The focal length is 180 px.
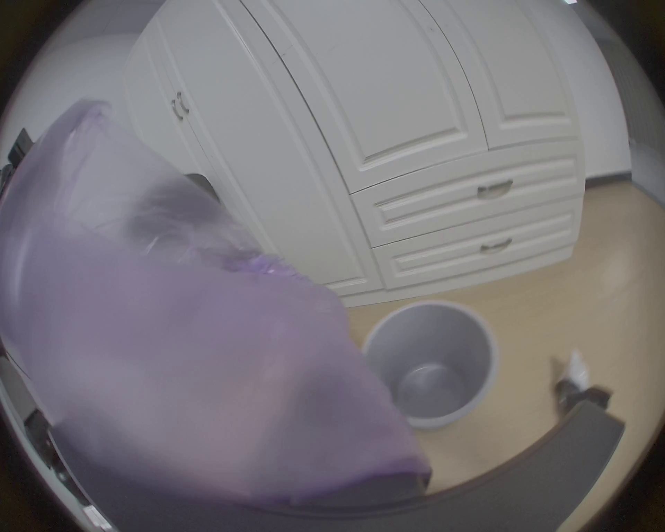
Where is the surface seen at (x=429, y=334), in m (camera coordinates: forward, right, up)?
(0.363, 0.220, -0.153)

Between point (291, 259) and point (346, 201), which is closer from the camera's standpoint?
point (346, 201)

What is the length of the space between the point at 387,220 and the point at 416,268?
20.5 centimetres

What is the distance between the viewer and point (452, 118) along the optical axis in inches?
11.95

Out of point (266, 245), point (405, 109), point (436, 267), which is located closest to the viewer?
point (405, 109)

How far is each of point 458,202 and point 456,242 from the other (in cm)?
13.2

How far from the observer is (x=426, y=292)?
2.067 ft

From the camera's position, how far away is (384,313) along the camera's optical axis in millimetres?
668

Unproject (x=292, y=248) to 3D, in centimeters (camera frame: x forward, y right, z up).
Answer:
(65.2, -14.5, 6.8)

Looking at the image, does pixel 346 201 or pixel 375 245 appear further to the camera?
pixel 375 245

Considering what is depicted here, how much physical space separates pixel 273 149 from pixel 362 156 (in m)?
0.258

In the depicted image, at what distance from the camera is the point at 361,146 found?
15.95 inches

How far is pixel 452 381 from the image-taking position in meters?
0.347

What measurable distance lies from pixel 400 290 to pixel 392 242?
21.1 cm

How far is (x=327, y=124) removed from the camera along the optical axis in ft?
1.270

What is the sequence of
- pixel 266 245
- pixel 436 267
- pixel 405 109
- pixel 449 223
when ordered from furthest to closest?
1. pixel 266 245
2. pixel 436 267
3. pixel 449 223
4. pixel 405 109

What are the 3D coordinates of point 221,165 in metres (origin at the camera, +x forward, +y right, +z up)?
(0.512, -0.386, 0.351)

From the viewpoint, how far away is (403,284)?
0.627m

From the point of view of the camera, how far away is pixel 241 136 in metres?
0.441

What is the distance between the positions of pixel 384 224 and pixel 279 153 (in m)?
0.375

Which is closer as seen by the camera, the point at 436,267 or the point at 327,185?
the point at 327,185

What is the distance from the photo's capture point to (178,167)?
542mm

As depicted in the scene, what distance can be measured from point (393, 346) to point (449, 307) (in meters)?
0.149
